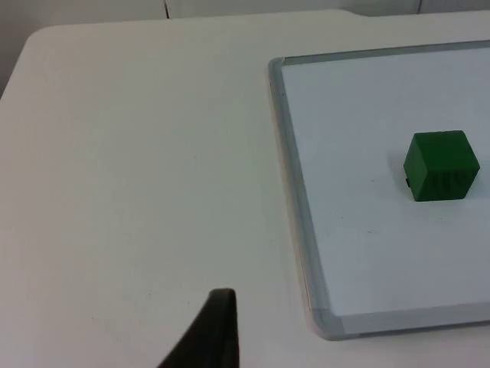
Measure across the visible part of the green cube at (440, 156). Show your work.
Physical size ≈ 6.6 cm
Opposite edges: (439, 132), (443, 199)
Size in pixels = sqrt((443 - 439)^2 + (199 - 132)^2) = 67 px
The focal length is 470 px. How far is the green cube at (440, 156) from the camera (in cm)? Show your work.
Depth = focal length * physical size / size in pixels = 470 * 6.6 / 67 = 46.3 cm
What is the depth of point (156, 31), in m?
0.710
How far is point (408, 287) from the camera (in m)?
0.421
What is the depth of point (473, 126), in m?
0.548
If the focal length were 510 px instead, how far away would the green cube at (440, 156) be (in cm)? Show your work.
Depth = focal length * physical size / size in pixels = 510 * 6.6 / 67 = 50.2 cm
